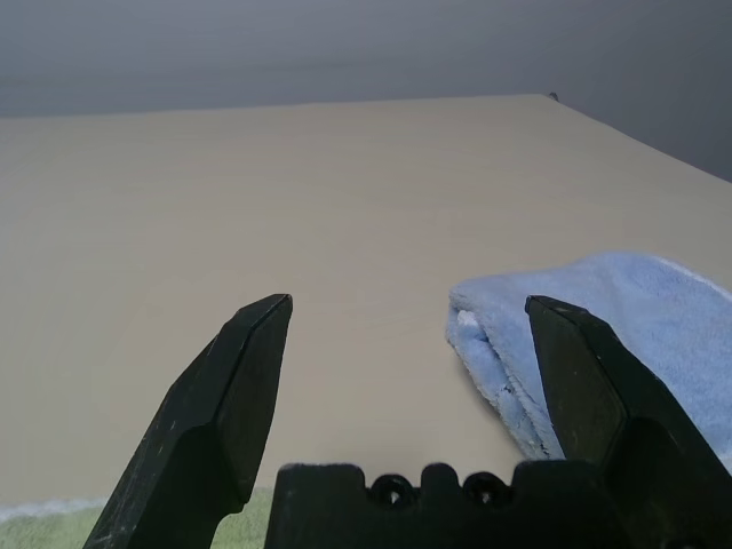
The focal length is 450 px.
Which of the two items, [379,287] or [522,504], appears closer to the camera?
[522,504]

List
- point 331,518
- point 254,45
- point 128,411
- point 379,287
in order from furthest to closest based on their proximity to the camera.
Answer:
point 254,45 > point 379,287 > point 128,411 > point 331,518

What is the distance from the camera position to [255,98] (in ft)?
2.57

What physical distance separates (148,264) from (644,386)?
348mm

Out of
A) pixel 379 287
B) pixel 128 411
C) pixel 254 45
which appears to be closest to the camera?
pixel 128 411

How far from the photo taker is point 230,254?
0.36 metres

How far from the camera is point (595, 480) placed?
0.06 meters

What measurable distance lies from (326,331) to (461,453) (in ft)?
0.35

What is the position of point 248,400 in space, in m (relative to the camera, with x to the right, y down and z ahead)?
(-0.022, 0.025, 0.090)

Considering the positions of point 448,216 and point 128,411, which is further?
point 448,216

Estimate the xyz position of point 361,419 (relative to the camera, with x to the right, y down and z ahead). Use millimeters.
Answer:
(1, 67, 210)

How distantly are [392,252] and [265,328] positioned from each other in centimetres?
25.3

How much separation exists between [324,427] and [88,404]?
0.401 ft

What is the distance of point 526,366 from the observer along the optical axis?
17.3 centimetres

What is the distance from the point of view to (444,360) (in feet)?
0.79

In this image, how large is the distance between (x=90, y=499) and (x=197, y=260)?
0.20 meters

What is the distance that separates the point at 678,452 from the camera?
0.07m

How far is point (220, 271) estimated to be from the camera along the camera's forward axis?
0.34 metres

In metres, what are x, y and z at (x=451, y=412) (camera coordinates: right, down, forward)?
(0.042, 0.064, 0.210)

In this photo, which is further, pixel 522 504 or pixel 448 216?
pixel 448 216

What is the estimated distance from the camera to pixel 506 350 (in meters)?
0.18

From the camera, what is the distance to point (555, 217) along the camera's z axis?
0.39 m

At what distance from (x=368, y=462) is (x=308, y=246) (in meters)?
0.21
